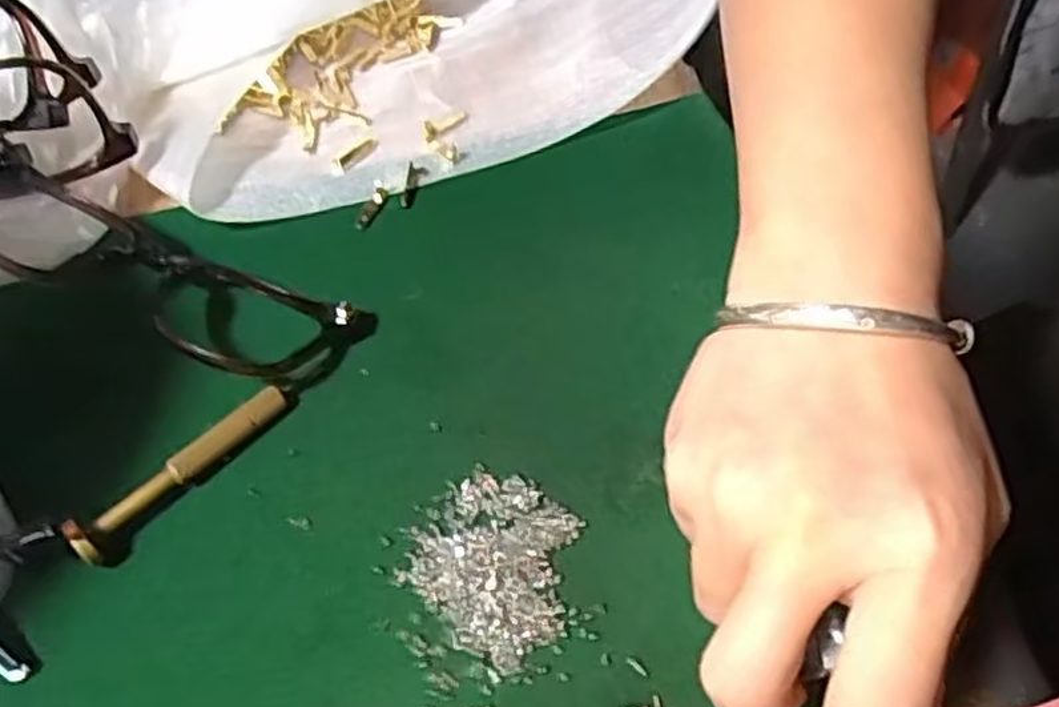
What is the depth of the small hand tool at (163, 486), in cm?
26.9
